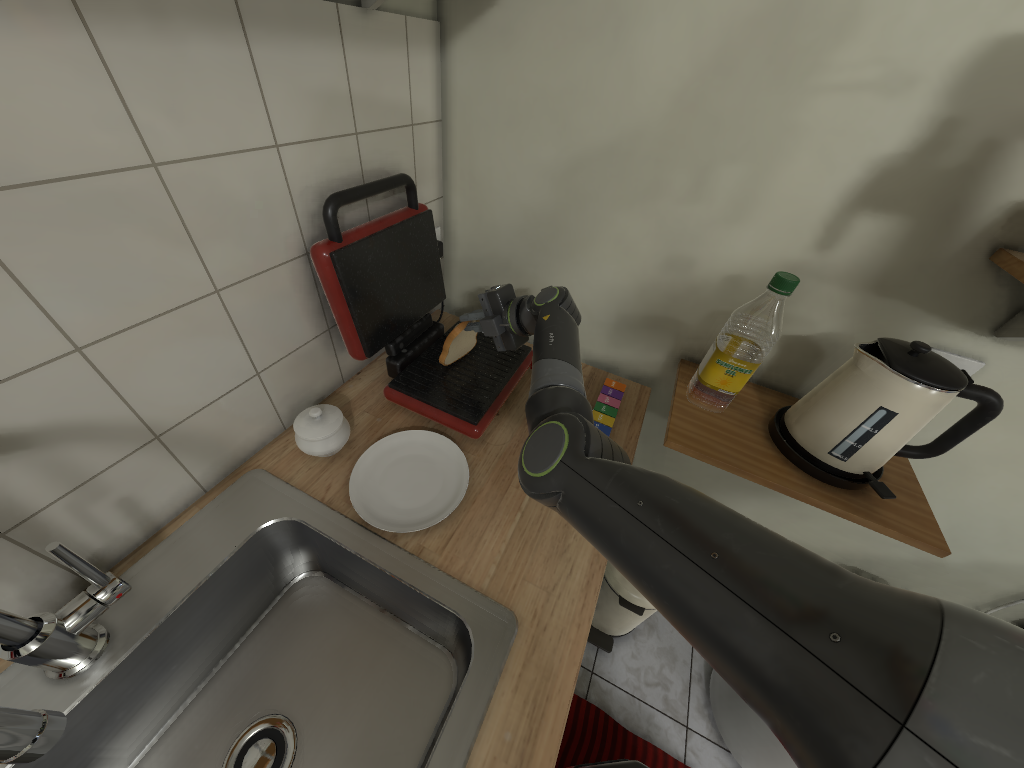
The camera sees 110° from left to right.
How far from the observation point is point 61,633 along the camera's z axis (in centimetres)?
38.9

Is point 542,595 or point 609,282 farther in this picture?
point 609,282

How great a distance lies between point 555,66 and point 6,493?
934 mm

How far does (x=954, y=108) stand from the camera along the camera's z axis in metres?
0.482

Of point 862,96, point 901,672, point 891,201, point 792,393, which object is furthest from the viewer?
point 792,393

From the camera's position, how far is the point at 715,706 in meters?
1.137

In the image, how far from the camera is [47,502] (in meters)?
0.408

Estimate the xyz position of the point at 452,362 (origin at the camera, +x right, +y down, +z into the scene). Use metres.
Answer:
(-0.128, -0.046, 0.781)

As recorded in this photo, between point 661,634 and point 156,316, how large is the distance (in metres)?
1.637

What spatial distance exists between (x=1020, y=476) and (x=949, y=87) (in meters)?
0.741

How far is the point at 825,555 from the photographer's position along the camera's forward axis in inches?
40.41

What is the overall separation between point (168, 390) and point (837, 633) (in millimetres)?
681

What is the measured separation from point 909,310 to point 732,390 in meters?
0.311

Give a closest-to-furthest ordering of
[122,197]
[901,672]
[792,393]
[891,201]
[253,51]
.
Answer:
[901,672] → [122,197] → [253,51] → [891,201] → [792,393]

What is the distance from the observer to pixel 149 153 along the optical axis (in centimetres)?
37.8

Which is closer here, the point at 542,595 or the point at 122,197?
the point at 122,197

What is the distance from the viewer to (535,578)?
0.545 m

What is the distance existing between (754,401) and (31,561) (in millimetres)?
1134

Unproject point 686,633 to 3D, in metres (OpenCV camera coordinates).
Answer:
(0.100, 0.143, 0.207)

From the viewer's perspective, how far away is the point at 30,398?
36.6cm

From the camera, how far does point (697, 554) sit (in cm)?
20.8

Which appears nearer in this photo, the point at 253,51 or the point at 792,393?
the point at 253,51

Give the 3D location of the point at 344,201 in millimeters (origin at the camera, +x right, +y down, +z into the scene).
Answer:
(-267, -290, 576)
